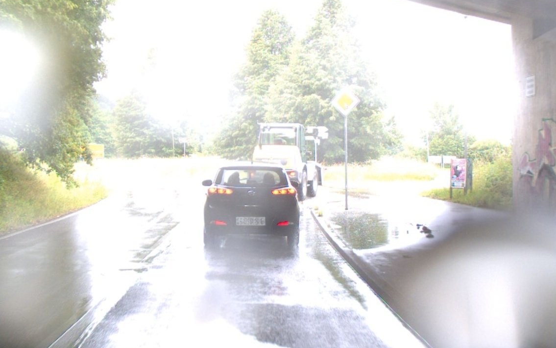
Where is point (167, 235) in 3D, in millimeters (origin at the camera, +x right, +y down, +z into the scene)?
(-2160, 1150, 15388)

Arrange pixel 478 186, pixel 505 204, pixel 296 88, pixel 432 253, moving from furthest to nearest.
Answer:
pixel 296 88 > pixel 478 186 > pixel 505 204 > pixel 432 253

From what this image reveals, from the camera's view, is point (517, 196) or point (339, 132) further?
point (339, 132)

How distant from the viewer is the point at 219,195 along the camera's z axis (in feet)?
43.8

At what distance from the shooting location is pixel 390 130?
50.9 m

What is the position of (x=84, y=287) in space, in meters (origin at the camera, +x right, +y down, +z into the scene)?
(-2.26, 1.26, 9.20)

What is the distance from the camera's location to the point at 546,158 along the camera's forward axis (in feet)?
55.8

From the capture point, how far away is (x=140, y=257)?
470 inches

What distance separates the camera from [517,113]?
61.2 feet

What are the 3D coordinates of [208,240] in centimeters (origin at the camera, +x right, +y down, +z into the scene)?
(-116, 106, 1327)

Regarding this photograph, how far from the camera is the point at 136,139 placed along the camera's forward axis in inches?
2978

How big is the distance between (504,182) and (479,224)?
6.53 meters

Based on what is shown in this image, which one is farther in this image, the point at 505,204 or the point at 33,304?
the point at 505,204

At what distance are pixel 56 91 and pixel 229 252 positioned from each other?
350 inches

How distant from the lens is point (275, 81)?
2342 inches

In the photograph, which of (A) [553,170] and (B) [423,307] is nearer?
(B) [423,307]

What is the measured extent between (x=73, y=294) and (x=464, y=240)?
715 centimetres

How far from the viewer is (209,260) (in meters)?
13.3

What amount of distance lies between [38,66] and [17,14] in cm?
291

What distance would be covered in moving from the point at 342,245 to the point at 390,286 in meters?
4.24

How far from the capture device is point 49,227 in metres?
17.1

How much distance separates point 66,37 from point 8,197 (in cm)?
638

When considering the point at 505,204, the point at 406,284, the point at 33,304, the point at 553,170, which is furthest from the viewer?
the point at 505,204
